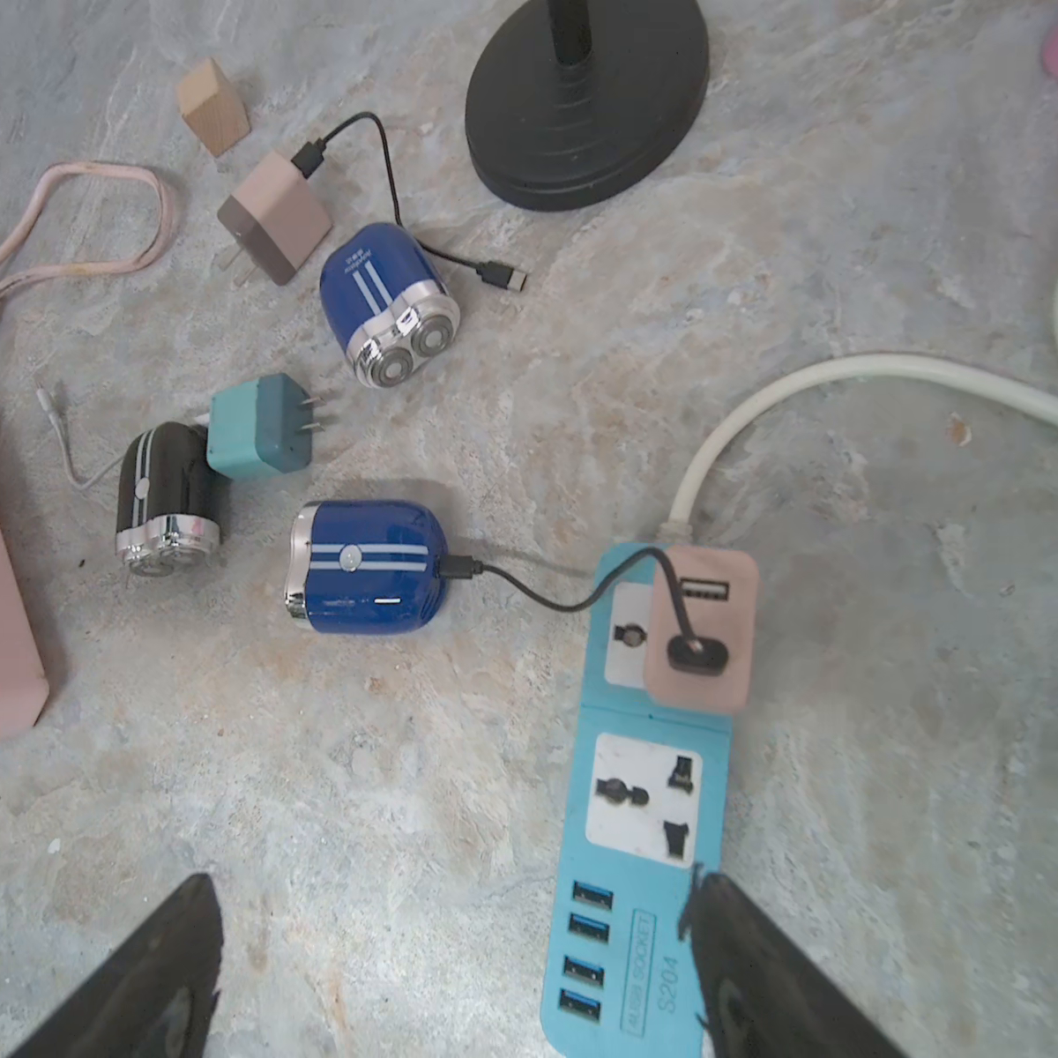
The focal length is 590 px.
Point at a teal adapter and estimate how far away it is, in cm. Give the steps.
Location: (258, 413)
Edge pixels: (209, 423), (312, 429)
Size in the image = √((312 − 209)² + (429 − 423)²) = 103 px
Actual size ≈ 5.2 cm
Depth = focal length × actual size / size in the image = 590 × 5.2 / 103 = 29.8 cm
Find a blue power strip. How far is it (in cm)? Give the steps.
Location: (622, 994)
Edge pixels: (567, 805), (722, 820)
Size in the image = √((722 − 567)² + (820 − 805)²) = 156 px
Actual size ≈ 4.9 cm
Depth = focal length × actual size / size in the image = 590 × 4.9 / 156 = 18.5 cm
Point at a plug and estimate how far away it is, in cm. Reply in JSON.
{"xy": [693, 674], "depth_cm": 15.9}
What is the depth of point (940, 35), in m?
0.243
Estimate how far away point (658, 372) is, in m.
0.256
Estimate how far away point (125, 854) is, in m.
0.300
